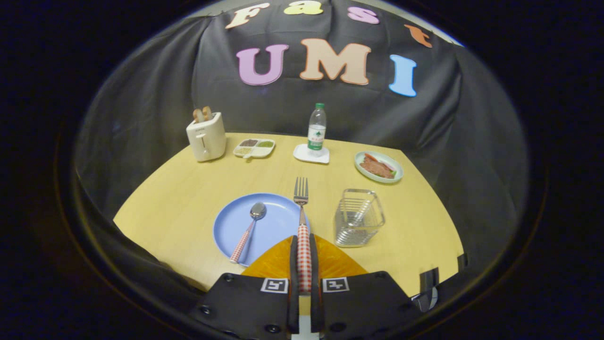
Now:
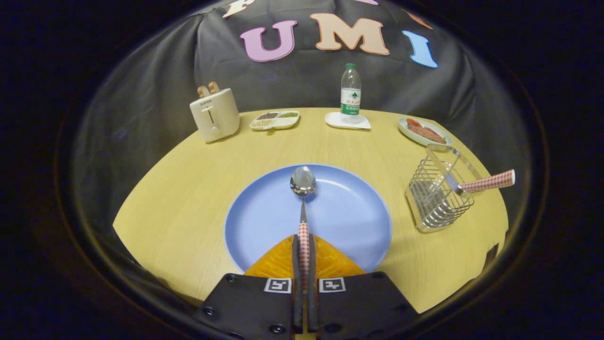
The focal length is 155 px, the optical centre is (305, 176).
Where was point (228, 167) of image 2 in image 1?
[215, 188]
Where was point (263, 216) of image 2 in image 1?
[236, 225]
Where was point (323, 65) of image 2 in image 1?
[304, 94]
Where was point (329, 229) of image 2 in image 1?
[274, 237]
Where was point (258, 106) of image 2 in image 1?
[243, 127]
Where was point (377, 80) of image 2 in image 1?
[351, 111]
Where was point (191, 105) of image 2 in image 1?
[188, 129]
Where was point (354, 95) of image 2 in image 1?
[318, 134]
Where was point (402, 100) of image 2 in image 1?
[372, 130]
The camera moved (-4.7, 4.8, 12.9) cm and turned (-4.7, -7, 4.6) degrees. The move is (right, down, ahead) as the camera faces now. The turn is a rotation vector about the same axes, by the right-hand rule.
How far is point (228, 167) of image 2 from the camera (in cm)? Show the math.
In image 1: (215, 188)
Lens distortion: too large to triangulate
Depth by eye ≈ 31.6 cm
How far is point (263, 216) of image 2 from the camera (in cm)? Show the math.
In image 1: (236, 225)
Lens distortion: too large to triangulate
Depth by eye ≈ 20.3 cm
